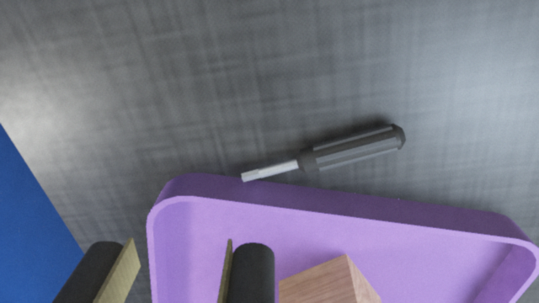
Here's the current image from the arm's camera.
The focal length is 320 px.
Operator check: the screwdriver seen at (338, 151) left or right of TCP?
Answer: right
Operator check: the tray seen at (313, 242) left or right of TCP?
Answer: right
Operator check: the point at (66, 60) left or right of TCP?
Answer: left
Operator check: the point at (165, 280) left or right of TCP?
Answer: left
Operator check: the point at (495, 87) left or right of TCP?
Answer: right
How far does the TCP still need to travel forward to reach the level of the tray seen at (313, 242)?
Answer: 72 millimetres
